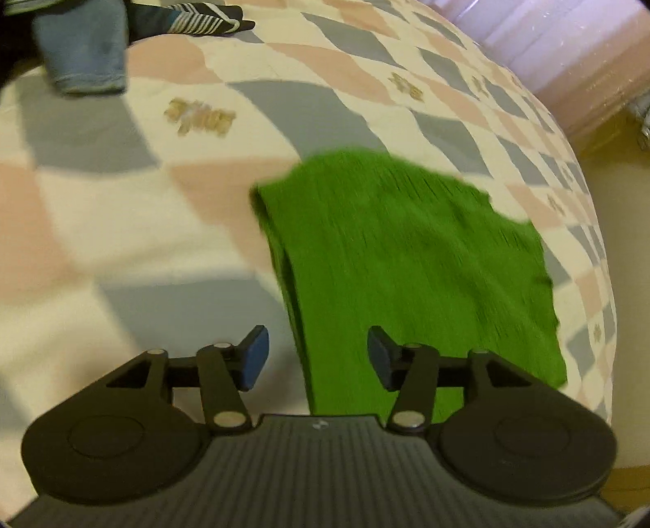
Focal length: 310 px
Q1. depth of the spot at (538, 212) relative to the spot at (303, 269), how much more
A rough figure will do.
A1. 11 in more distance.

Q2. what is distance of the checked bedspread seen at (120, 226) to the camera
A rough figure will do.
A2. Somewhere near 8 in.

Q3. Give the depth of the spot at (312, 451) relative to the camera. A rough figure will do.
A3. About 2 in from the camera.

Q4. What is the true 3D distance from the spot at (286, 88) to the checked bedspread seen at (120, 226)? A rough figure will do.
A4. approx 10 in

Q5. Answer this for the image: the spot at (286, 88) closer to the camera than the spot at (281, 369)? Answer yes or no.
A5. No.

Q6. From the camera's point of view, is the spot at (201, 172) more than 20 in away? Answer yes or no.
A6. No.

